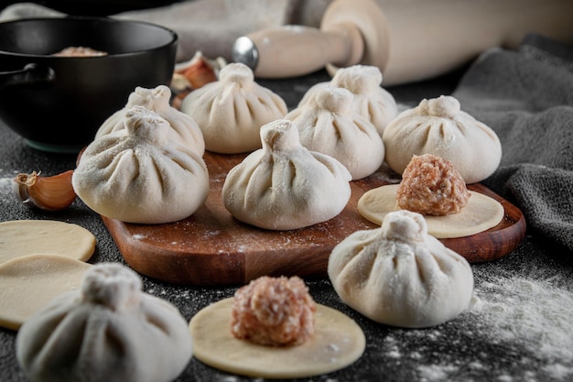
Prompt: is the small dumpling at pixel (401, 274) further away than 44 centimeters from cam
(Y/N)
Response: Y

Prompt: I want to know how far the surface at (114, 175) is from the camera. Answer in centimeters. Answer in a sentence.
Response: The depth is 67.1 centimeters.

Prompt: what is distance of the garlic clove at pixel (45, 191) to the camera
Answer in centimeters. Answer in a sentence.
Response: I'd estimate 72.5 centimeters.

